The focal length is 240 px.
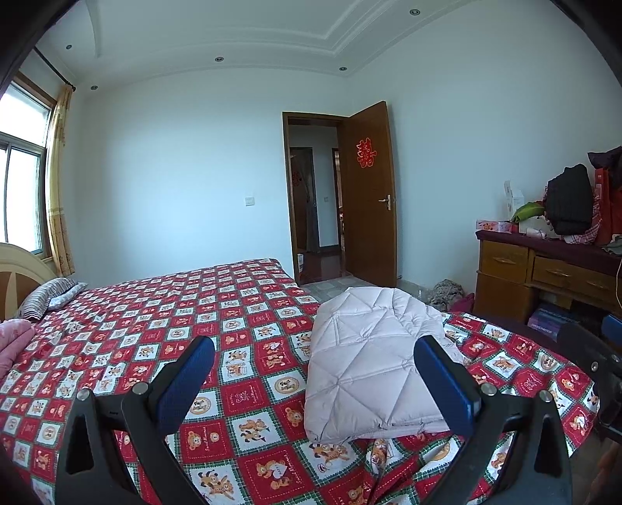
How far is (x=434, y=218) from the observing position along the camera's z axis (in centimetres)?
186.6

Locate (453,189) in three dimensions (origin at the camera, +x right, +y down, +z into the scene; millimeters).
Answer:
(1103, -624, 1601)

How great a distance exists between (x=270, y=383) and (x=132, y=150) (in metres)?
2.631

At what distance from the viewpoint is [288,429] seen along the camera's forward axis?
33.9cm

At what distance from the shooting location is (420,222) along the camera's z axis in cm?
203.4

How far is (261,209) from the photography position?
8.056 feet

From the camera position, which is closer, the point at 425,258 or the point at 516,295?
the point at 516,295

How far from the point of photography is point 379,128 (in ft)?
6.813

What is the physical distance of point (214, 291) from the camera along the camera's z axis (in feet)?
3.477

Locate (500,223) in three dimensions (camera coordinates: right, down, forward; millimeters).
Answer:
(887, -212, 874)

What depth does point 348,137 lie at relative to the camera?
258.2cm

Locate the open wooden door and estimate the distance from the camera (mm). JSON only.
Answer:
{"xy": [371, 194], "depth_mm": 2456}

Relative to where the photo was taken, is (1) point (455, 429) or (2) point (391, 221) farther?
(2) point (391, 221)

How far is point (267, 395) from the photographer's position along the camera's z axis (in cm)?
42.5

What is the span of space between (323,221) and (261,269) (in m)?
3.227

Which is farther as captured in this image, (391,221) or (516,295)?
(391,221)

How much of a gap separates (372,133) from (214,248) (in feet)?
6.705

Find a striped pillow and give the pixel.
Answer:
(51,295)

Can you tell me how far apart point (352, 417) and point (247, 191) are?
7.993ft
